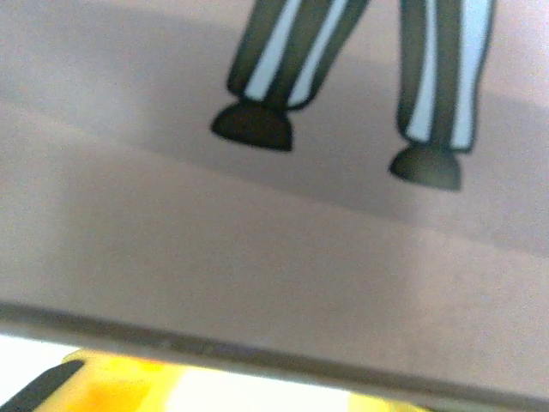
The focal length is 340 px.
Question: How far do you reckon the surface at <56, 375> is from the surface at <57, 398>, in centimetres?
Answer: 0.7 cm

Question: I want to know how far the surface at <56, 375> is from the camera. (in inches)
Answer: The camera is 2.3 in from the surface at <56, 375>.

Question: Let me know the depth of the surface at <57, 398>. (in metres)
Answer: 0.053 m, roughly.

